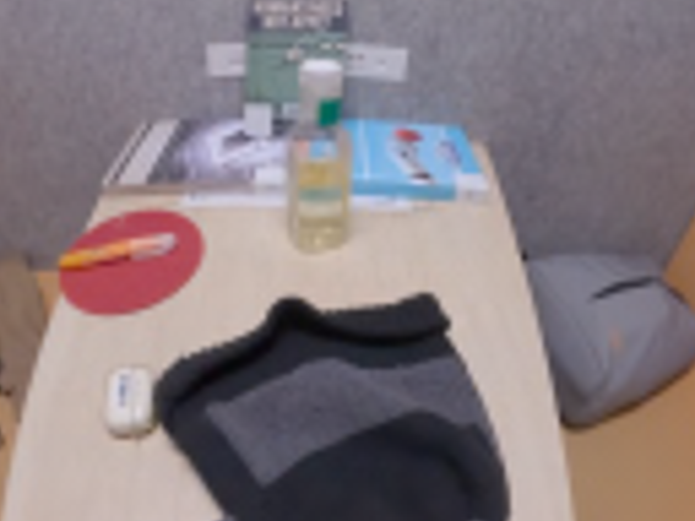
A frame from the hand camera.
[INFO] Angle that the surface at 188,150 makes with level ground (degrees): 2°
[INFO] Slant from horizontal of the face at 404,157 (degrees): 1°
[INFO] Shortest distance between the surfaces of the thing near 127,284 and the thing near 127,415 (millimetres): 99 mm
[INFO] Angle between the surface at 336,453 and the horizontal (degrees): 7°
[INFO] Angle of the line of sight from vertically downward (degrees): 49°
